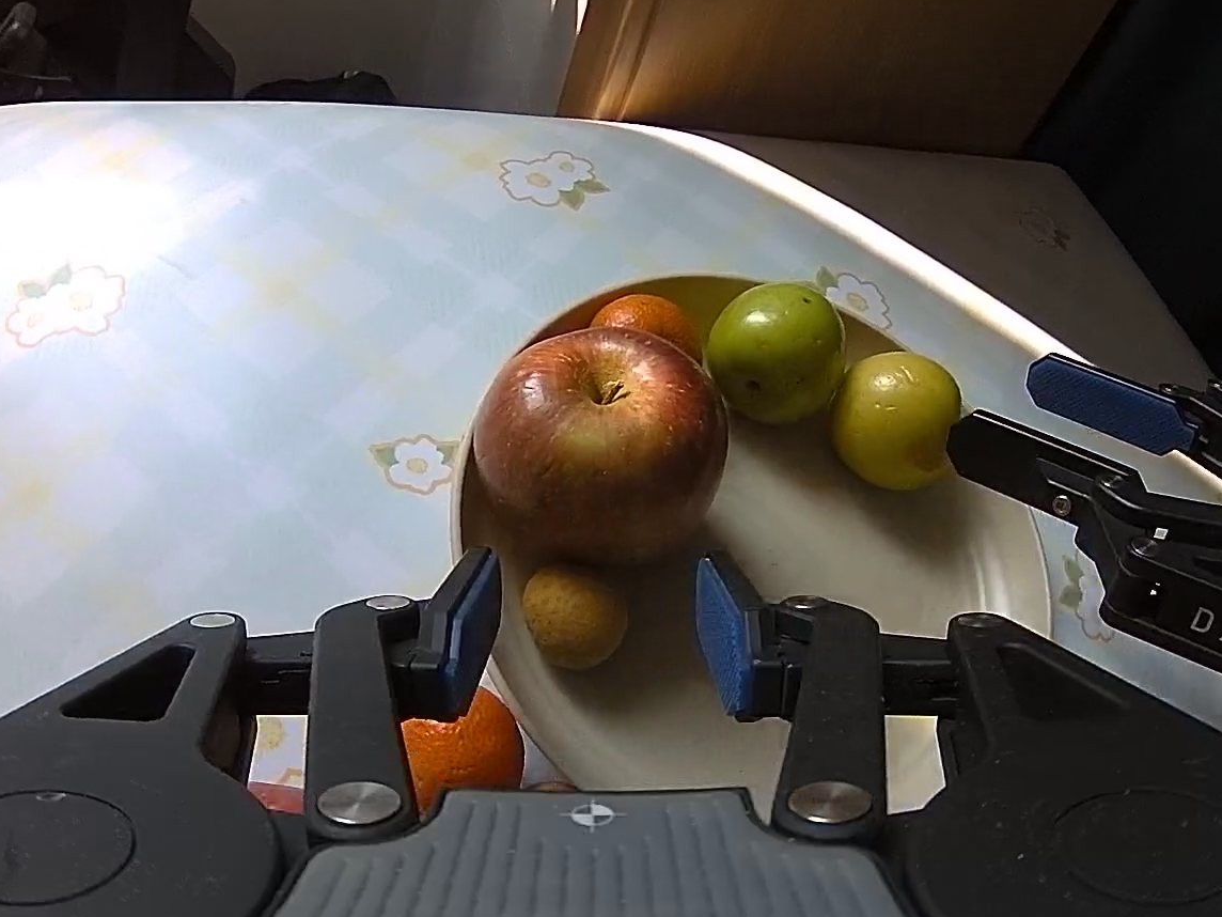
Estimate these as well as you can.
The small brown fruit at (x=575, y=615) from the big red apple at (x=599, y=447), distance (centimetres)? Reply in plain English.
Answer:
The direct distance between the small brown fruit at (x=575, y=615) and the big red apple at (x=599, y=447) works out to 4.4 centimetres.
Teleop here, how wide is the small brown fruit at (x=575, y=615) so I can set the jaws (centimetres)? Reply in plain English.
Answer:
Measured across, the small brown fruit at (x=575, y=615) comes to 2.5 centimetres.
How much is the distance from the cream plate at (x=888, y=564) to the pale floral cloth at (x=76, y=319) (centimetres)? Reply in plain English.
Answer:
The estimated distance from the pale floral cloth at (x=76, y=319) to the cream plate at (x=888, y=564) is 28.7 centimetres.
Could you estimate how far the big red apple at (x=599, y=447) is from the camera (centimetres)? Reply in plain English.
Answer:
Relative to the camera, the big red apple at (x=599, y=447) sits at a depth of 18.4 centimetres.
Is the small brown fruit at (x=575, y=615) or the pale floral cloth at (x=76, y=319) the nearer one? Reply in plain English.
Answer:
Of the small brown fruit at (x=575, y=615) and the pale floral cloth at (x=76, y=319), the one in front from the camera's view is the small brown fruit.
